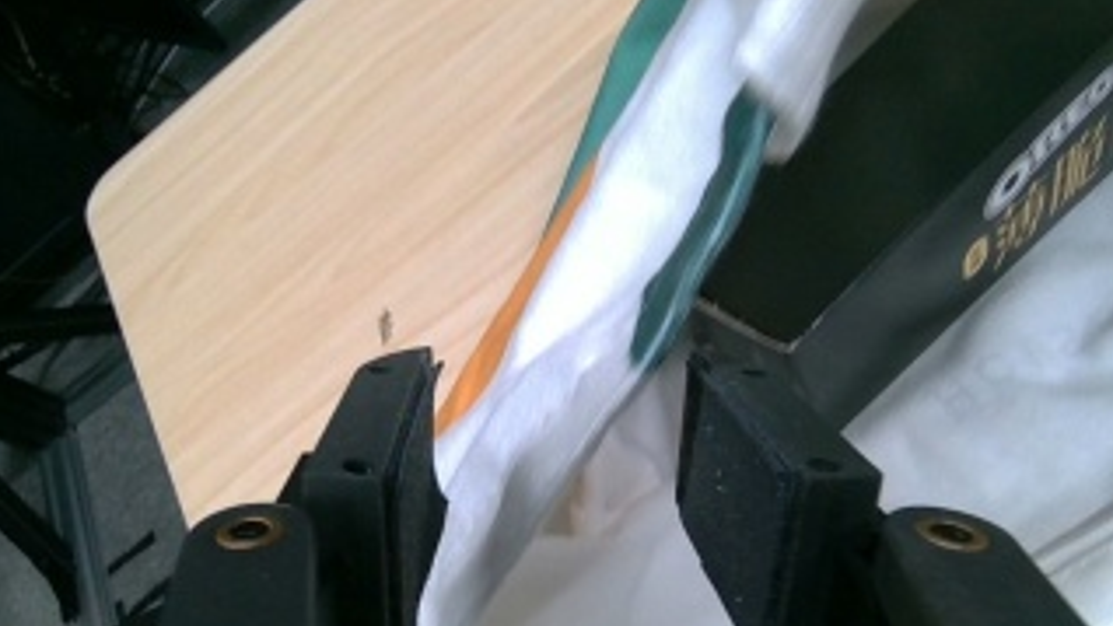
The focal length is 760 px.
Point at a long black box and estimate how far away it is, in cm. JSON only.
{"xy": [1009, 89], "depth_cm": 17.2}
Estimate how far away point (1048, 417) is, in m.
0.18
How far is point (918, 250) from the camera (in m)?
0.17
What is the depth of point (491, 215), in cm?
29.9
